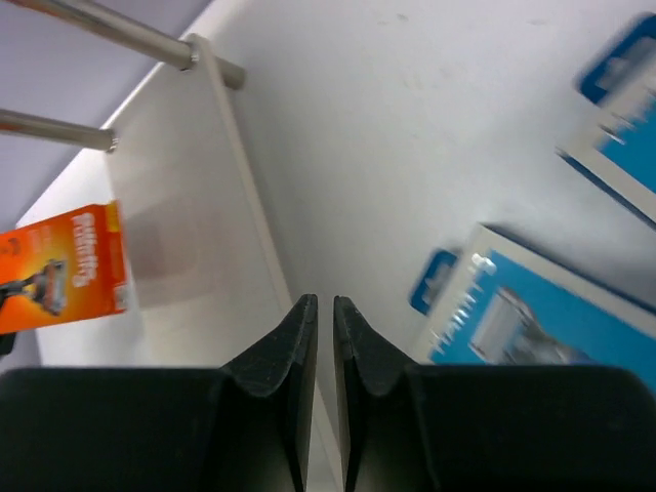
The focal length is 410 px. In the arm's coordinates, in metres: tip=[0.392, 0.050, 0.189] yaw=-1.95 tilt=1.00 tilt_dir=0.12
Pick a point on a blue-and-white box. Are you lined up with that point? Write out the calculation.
Blue-and-white box: pixel (510, 306)
Going straight down, the gripper lands at: (454, 266)
Offset right in the image ~ 0.036 m
Offset up in the image ~ -0.022 m
Image right, in the arm's axes = (cos(yaw), sin(yaw)) = (cos(-1.95), sin(-1.95)) = (-0.370, -0.929)
Image up, in the arm's axes = (-sin(yaw), cos(yaw)) = (0.929, -0.370)
Move = offset right * image right + offset up * image up = 0.036 * (-0.370, -0.929) + (-0.022) * (0.929, -0.370) = (-0.034, -0.025) m
Goal = tip + move = (0.392, 0.050) + (-0.034, -0.025) = (0.358, 0.025) m
Length of the move = sqrt((-0.034)**2 + (-0.025)**2) = 0.042 m
Lined up (within 0.02 m)? 0.042 >= 0.02, so no
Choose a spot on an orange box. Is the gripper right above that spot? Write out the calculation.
Orange box: pixel (63, 263)
Going straight down, the gripper lands at: (454, 266)
Offset right in the image ~ -0.330 m
Offset up in the image ~ -0.009 m
Image right, in the arm's axes = (cos(yaw), sin(yaw)) = (cos(-1.95), sin(-1.95)) = (-0.370, -0.929)
Image up, in the arm's axes = (-sin(yaw), cos(yaw)) = (0.929, -0.370)
Move = offset right * image right + offset up * image up = -0.330 * (-0.370, -0.929) + (-0.009) * (0.929, -0.370) = (0.114, 0.310) m
Goal = tip + move = (0.392, 0.050) + (0.114, 0.310) = (0.506, 0.360) m
Length of the move = sqrt(0.114**2 + 0.310**2) = 0.330 m
Lined up (within 0.02 m)? 0.330 >= 0.02, so no
